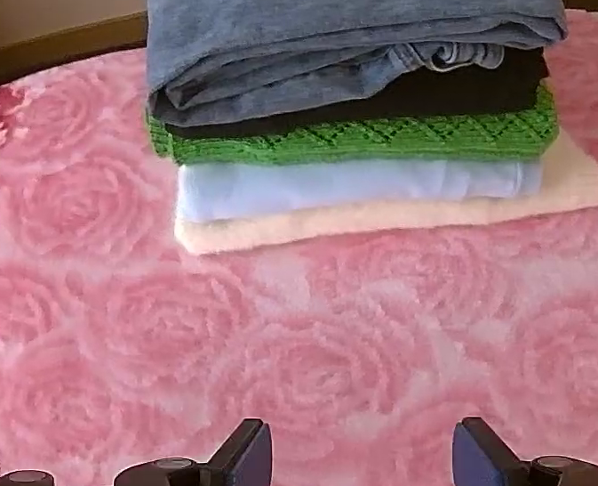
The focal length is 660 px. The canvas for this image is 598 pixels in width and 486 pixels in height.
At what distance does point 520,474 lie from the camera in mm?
96

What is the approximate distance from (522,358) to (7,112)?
1.814ft

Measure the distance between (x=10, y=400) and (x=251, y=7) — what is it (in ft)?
1.104

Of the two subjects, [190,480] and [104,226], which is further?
[104,226]

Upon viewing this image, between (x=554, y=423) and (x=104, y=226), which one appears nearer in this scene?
(x=554, y=423)

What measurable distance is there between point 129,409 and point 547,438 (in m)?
0.299

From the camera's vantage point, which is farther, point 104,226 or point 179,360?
point 104,226

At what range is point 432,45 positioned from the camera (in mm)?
365

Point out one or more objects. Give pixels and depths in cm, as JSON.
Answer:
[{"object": "green knit", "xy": [357, 139], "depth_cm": 44.3}]

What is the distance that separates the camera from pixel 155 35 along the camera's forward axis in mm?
385

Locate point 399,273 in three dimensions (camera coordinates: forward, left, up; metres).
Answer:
(0.505, -0.077, -0.023)

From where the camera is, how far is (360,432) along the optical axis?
1.449ft

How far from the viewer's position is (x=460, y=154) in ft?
1.487

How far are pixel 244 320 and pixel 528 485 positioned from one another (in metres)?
0.407

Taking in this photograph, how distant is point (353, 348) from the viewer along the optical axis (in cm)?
47.5

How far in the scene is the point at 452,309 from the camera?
48.5cm

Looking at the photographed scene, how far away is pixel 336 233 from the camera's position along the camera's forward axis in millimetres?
517

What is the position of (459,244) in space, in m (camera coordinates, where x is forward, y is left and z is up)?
(0.513, -0.126, -0.001)
